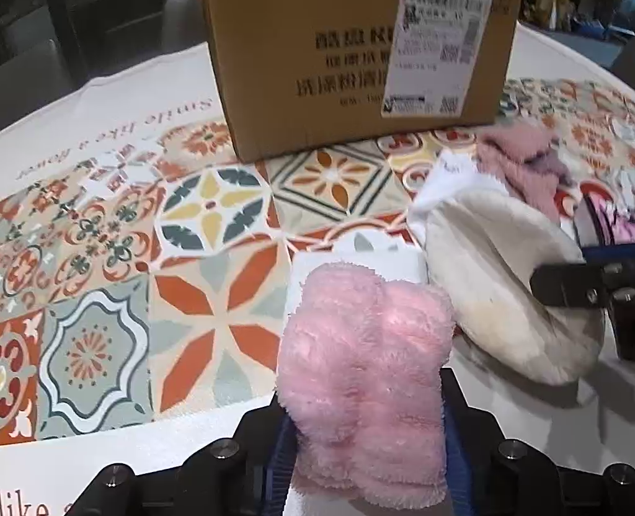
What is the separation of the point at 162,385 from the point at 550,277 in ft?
0.62

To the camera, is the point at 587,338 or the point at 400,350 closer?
the point at 400,350

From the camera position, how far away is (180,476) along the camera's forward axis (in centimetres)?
6.5

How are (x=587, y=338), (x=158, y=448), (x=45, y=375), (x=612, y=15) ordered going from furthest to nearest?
(x=612, y=15)
(x=45, y=375)
(x=158, y=448)
(x=587, y=338)

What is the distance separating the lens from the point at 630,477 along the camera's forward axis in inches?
1.90

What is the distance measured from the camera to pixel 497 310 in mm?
153

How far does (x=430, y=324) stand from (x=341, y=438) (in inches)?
1.69

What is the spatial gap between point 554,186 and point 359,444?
23.8cm

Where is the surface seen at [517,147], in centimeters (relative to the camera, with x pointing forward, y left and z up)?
(24.1, -14.2, 8.3)

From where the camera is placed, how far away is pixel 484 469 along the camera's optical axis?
2.44 inches

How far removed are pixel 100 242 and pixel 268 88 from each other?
16.5 cm

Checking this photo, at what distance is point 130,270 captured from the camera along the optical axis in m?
0.23

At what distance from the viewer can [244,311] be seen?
0.20 meters

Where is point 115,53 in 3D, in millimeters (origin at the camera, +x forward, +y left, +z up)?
(2536, 1745, 1713)

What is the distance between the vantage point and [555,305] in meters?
0.13

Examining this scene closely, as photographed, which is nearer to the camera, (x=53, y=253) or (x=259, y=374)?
(x=259, y=374)

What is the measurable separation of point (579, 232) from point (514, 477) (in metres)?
0.21

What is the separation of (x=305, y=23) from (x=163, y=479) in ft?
0.81

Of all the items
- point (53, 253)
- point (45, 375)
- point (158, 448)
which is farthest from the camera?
point (53, 253)

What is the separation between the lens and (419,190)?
25.5cm

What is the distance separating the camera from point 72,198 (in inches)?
11.84

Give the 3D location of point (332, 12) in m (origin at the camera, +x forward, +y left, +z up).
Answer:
(0.209, -0.005, 0.159)

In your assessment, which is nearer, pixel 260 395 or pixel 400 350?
pixel 400 350
